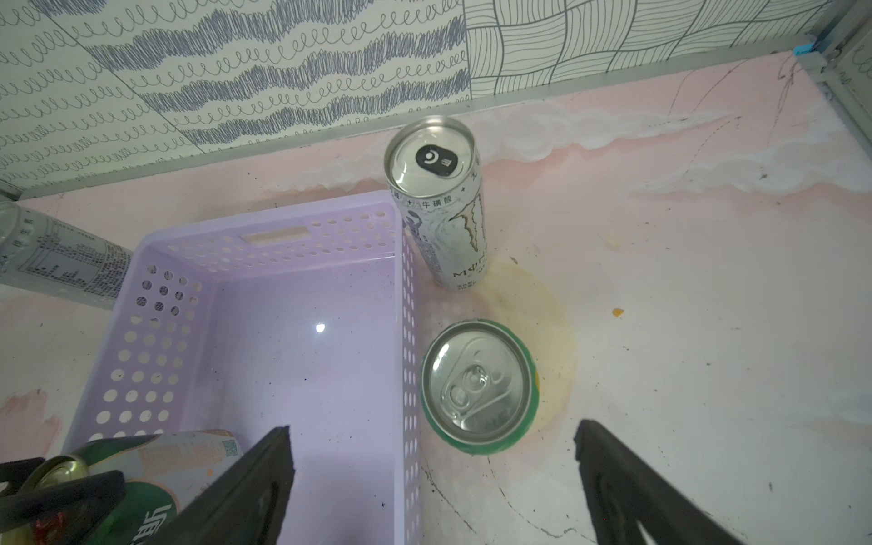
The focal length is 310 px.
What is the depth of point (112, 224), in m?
0.428
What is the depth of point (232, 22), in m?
0.317
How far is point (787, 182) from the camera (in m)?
0.271
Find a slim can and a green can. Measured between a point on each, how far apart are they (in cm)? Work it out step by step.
Slim can: pixel (431, 156), depth ≈ 17.3 cm
Green can: pixel (479, 379), depth ≈ 15.3 cm
Offset in the image plane ≈ 11.4 cm
Depth offset = 17.3 - 15.3 = 2.0 cm
Total distance = √(offset in the image plane² + depth offset²) = √(11.4² + 2.0²) = 11.6 cm
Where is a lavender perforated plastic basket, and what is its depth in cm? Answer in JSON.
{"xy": [261, 332], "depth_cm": 31.6}
